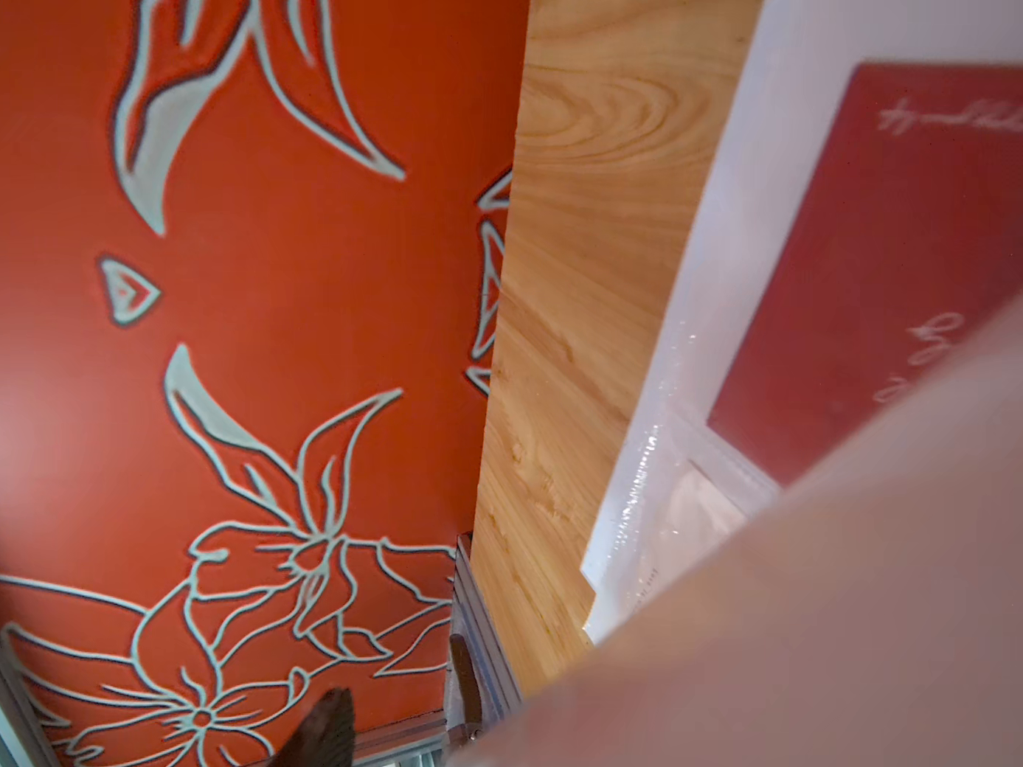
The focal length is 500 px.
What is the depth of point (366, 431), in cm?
44.6
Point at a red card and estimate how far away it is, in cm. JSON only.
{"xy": [975, 167], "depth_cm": 9.7}
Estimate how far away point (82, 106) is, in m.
0.290
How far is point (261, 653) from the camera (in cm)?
52.2
